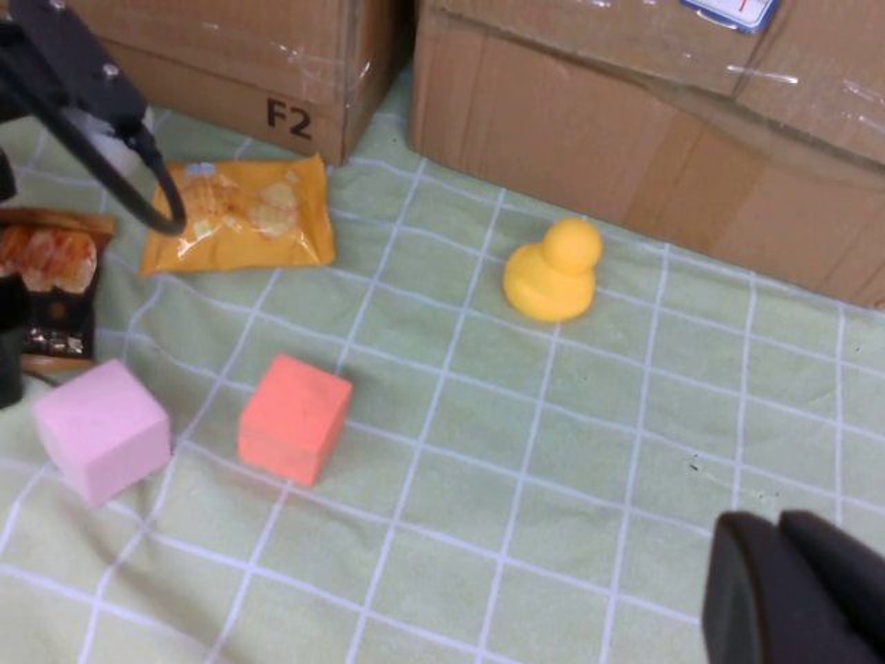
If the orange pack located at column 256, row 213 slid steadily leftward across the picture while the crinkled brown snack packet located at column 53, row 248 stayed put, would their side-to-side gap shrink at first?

Yes

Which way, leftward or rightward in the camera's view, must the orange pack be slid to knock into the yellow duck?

Rightward

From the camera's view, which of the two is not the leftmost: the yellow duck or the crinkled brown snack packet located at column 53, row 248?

The yellow duck

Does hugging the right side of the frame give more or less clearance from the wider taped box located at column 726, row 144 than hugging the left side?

Less

